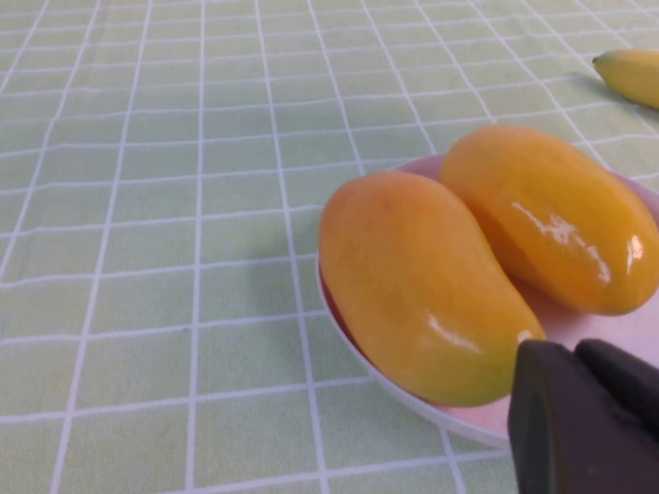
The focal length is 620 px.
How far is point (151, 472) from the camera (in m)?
0.230
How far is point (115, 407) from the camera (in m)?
0.250
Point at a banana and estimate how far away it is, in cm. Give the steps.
Pixel: (633, 75)
Edges: (625, 49), (625, 98)
Size in the image = 98 - 49 = 49 px
True size ≈ 3.3 cm
Depth = focal length · true size / size in the image = 620 · 3.3 / 49 = 41.8 cm
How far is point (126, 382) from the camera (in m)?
0.259
